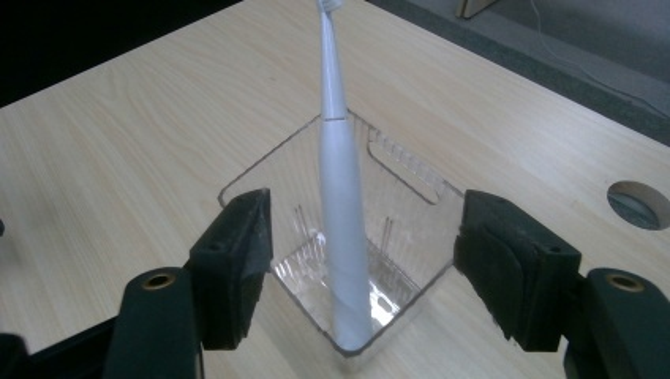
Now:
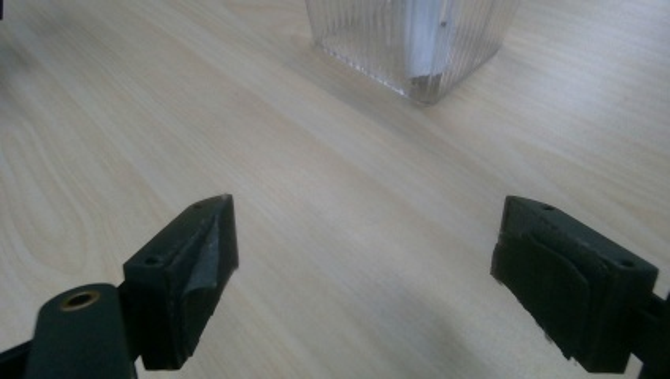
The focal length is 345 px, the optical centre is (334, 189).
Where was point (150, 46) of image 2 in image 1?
[129, 251]
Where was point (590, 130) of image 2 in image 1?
out of view
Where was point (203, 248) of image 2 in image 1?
on the gripper
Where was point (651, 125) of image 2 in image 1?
out of view
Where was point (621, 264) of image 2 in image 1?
on the gripper
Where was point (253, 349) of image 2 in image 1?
out of view
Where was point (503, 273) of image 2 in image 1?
on the gripper
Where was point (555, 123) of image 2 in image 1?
out of view
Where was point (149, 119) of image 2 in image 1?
hidden
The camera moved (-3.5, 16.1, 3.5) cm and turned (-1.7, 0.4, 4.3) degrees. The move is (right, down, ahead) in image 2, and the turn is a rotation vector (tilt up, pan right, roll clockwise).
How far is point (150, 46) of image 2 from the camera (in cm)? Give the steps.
Match in image 1: (129, 251)
Lens distortion: small
With the camera's turn undone = (129, 251) rotated by (1.7, -0.4, -4.3) degrees = (132, 256)
Disparity in y = 256 - 46 = 210 px
Pixels from centre = 256 - 189 = 67 px
Depth = (focal length · move down - pixels from centre · move ahead) / disparity = (345 · 16.1 - 67 · 3.5) / 210 = (5554.5 - 234.5) / 210 = 5320 / 210 = 25.3 cm
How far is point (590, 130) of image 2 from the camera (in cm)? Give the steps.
Match in image 1: out of view, so can't triangulate
Depth by eye ≈ 17.8 cm
